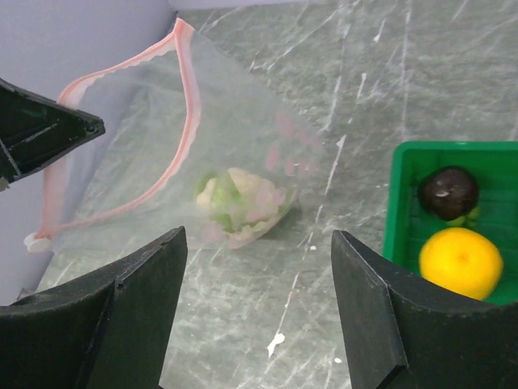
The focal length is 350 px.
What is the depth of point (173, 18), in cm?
85.5
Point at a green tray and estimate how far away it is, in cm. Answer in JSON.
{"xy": [501, 161], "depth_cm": 39.1}
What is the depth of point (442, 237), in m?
0.362
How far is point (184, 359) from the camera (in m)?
0.499
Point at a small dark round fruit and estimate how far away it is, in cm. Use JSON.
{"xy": [448, 190], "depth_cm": 38.2}
